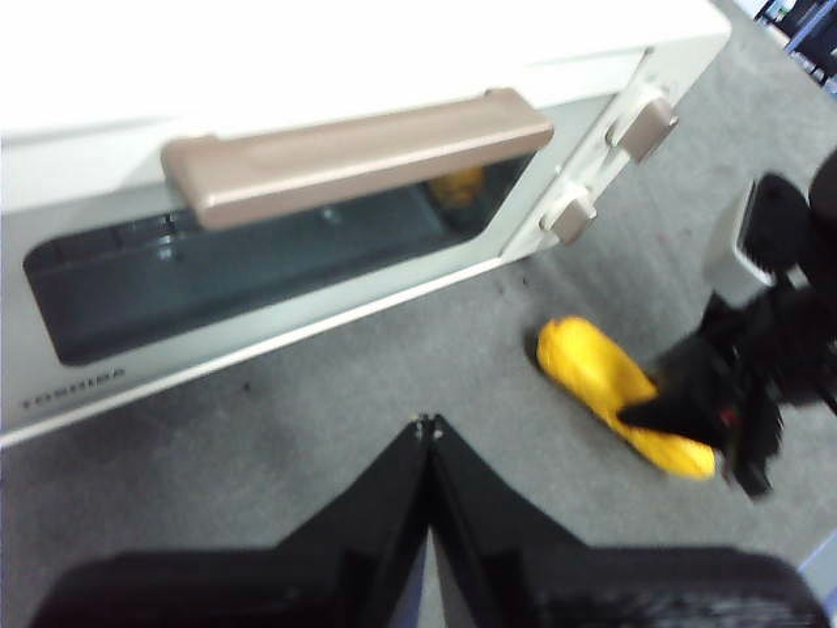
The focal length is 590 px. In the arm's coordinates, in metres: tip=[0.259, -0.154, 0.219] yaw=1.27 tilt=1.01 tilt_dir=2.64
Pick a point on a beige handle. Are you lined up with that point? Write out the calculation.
Beige handle: at (237, 182)
Where the gripper would land, going straight down: (302, 618)
Error right in the image ≈ -0.052 m
Error up in the image ≈ 0.078 m
Image right, in the arm's axes = (cos(yaw), sin(yaw)) = (cos(1.27), sin(1.27)) = (0.296, 0.955)
Image up, in the arm's axes = (-sin(yaw), cos(yaw)) = (-0.955, 0.296)
Move = error right × image right + error up × image up = -0.052 × (0.296, 0.955) + 0.078 × (-0.955, 0.296) = (-0.090, -0.027) m
Target = tip + move = (0.259, -0.154) + (-0.090, -0.027) = (0.169, -0.181) m
Length of the move = √((-0.090)² + (-0.027)²) = 0.094 m
Lined up (within 0.02 m)? 0.094 ≥ 0.02, so no
